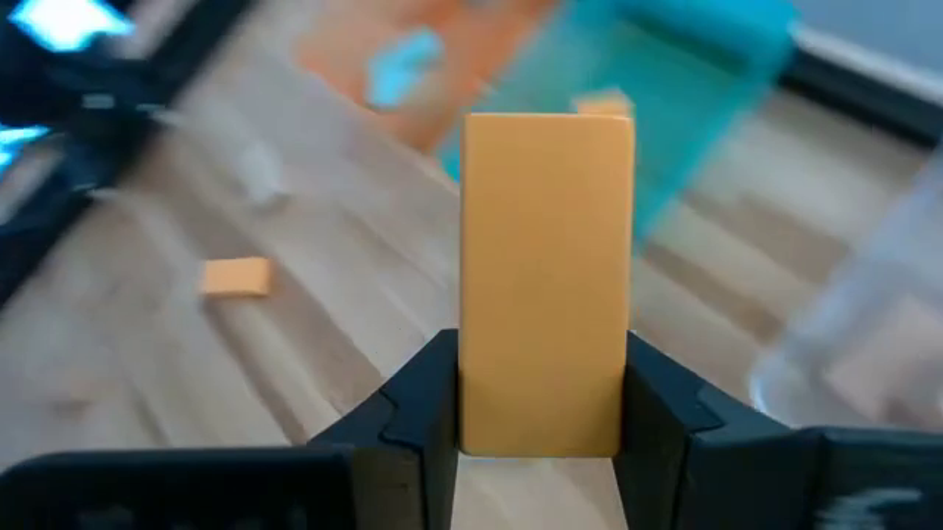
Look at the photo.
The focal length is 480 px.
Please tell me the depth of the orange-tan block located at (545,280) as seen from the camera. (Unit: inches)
3 inches
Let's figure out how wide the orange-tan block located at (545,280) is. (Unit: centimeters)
3 centimeters
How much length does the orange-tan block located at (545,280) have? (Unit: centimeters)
6 centimeters
